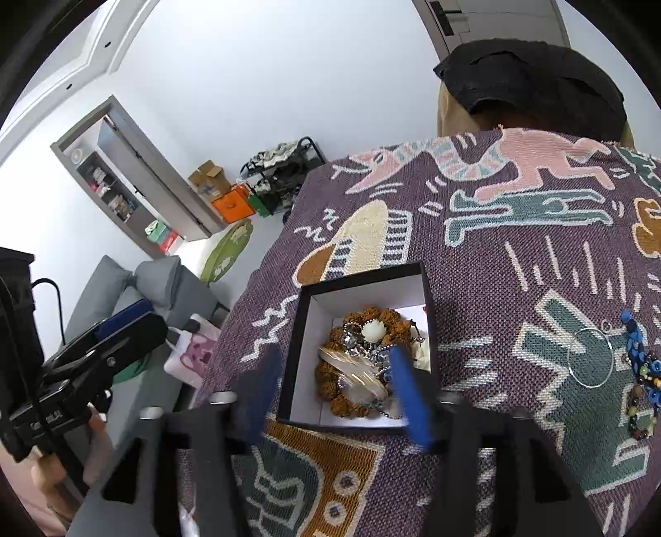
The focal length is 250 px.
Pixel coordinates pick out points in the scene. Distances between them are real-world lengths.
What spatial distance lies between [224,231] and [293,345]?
8.724 feet

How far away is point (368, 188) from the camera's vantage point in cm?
36.8

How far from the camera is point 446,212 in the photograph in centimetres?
26.9

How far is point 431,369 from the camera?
0.132 metres

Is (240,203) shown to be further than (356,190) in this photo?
Yes

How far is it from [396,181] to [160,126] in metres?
2.592

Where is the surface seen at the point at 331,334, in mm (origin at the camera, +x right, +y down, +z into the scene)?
(-2, 45, 224)

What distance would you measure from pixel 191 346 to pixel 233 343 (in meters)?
1.160

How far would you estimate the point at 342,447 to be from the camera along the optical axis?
0.173 meters

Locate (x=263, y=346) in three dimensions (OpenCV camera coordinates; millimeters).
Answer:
(-80, 70, 275)

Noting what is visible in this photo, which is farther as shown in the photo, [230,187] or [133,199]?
[133,199]

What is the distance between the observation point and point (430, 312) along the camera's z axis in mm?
158

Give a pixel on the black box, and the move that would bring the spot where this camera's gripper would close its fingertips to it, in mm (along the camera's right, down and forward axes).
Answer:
[425, 284], offset (60, -36, 34)

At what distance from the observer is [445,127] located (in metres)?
0.450

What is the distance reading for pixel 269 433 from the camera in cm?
20.3

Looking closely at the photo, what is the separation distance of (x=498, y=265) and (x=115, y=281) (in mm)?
2094

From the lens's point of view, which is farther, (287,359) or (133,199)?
(133,199)

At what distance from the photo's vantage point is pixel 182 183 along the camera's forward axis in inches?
82.08
